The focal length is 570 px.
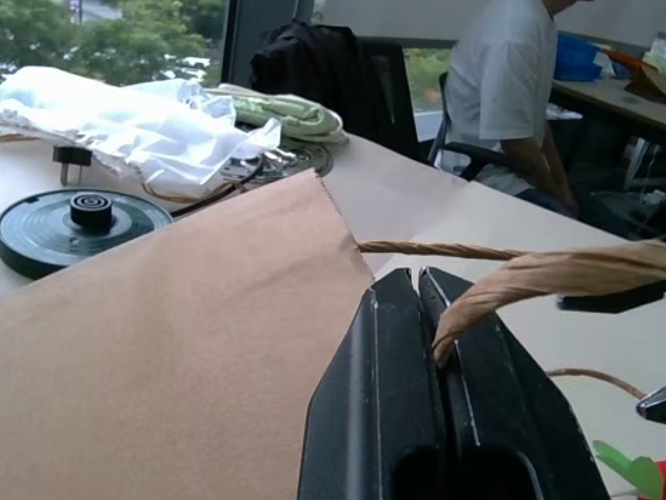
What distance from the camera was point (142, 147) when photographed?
0.514 meters

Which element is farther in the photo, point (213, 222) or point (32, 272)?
point (32, 272)

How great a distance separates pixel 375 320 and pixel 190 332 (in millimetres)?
72

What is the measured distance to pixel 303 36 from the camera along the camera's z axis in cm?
86.4

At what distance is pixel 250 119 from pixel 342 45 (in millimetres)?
317

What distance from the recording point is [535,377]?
0.064 meters

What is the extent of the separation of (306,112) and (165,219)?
0.966ft

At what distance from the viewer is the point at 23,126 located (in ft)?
1.794

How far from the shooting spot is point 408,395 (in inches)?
2.42

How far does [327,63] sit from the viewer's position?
89.5 centimetres

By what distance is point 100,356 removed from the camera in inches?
5.39

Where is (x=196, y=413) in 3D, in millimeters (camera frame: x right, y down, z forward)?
(-28, 34, 118)

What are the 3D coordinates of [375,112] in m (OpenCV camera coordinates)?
(0.074, -0.238, 0.974)

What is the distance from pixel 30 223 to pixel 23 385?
1.038 ft

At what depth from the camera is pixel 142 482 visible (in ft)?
0.366

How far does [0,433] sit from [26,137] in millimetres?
516

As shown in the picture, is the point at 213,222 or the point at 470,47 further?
the point at 470,47

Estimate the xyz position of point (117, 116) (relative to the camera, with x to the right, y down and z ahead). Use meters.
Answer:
(-0.196, -0.122, 0.528)

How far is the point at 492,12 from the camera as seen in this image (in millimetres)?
989

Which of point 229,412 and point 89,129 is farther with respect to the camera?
point 89,129

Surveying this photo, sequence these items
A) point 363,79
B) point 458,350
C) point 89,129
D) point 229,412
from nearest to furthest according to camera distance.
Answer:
point 458,350 < point 229,412 < point 89,129 < point 363,79

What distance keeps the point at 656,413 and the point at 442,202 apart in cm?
49.7

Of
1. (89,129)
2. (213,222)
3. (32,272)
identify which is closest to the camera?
(213,222)
